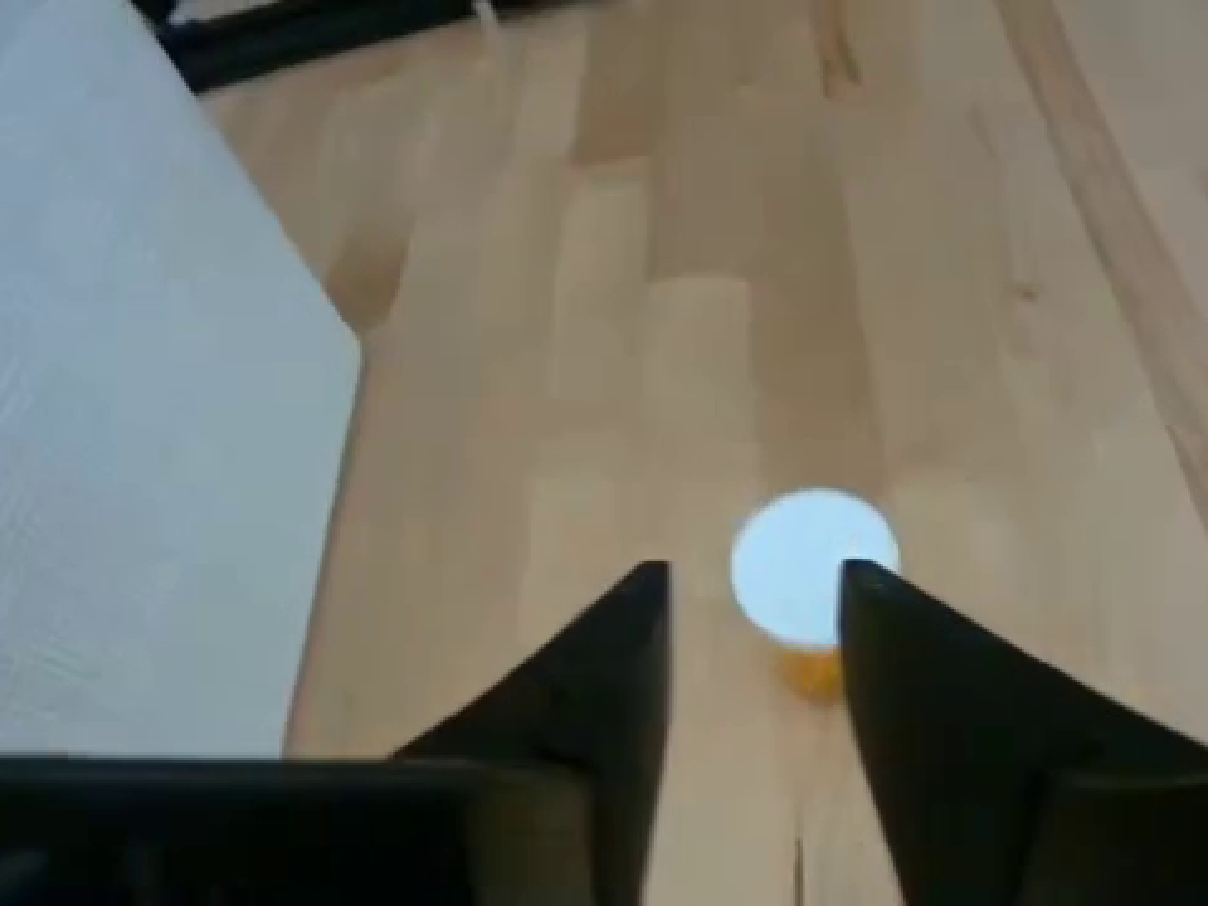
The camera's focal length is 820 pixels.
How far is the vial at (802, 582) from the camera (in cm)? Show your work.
Real size ≈ 4.7 cm
Opposite edges: (775, 642), (844, 491)
Size in the image = √((844 − 775)² + (642 − 491)²) = 166 px
Distance = focal length × real size ÷ size in the image = 820 × 4.7 ÷ 166 = 23.2 cm
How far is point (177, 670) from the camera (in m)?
0.255
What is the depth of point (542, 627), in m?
0.304
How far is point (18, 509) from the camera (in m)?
0.207
